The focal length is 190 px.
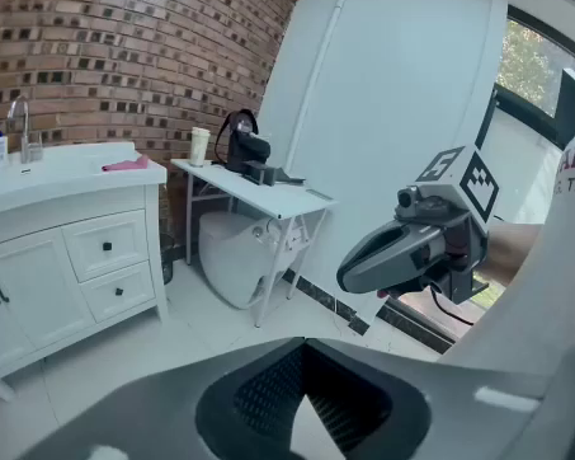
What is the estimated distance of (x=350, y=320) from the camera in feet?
4.137

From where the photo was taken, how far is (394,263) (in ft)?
0.480

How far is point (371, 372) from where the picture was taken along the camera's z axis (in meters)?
0.059

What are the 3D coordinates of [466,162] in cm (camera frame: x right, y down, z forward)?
(16.3, -6.6, 13.0)

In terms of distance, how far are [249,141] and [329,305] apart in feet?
3.966

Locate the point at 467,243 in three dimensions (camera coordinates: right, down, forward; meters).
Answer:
(0.169, 0.010, 0.137)

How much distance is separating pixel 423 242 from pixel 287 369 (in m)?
0.143

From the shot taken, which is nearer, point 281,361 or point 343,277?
point 281,361

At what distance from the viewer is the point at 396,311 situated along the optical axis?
1.221 m

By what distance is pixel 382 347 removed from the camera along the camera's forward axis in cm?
109.2

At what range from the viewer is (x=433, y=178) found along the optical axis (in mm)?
163

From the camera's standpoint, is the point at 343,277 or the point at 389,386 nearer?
the point at 389,386

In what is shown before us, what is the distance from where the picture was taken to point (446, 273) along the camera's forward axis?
16.7cm

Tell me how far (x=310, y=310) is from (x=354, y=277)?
1.242 m

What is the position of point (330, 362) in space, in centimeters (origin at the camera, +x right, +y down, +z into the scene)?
(1.9, 6.1, 7.5)

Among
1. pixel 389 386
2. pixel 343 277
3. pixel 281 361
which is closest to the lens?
pixel 389 386

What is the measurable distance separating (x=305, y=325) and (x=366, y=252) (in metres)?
1.125

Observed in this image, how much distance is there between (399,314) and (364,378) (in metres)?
1.517

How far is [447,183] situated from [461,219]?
0.034 meters

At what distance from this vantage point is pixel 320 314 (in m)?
1.274

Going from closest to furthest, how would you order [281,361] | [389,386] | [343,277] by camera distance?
[389,386], [281,361], [343,277]

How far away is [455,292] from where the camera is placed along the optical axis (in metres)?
0.163
